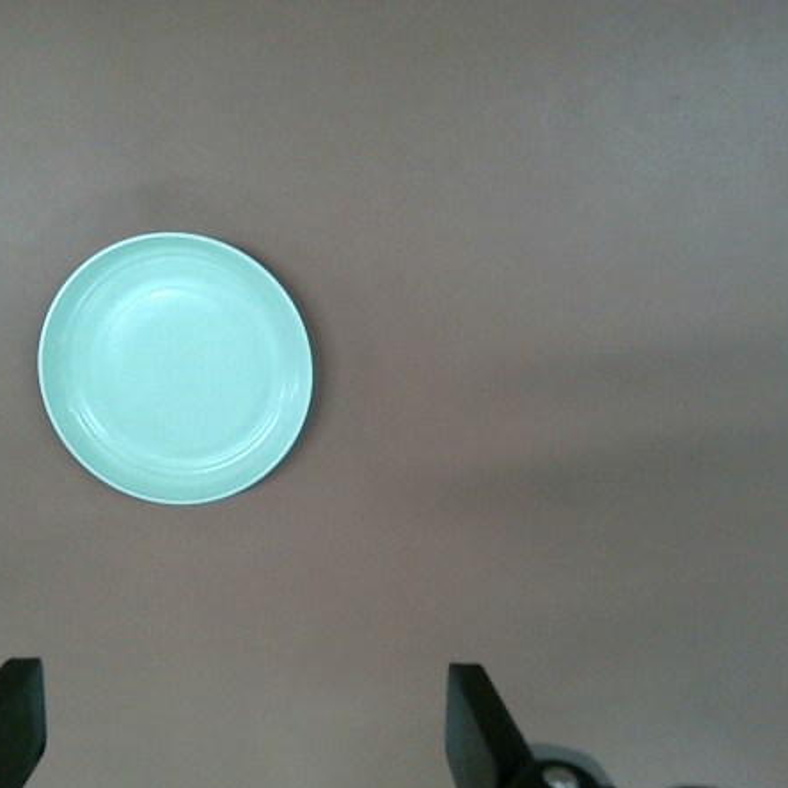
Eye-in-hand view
- Is the round pale mint-green plate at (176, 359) on the gripper's right or left side?
- Left, no doubt.
- To aim at the round pale mint-green plate, must I shift up or down in what my camera sees?
- Shift up, then it points at the round pale mint-green plate.
- What's the distance from my viewpoint to the round pale mint-green plate?
- That's 51.6 cm.
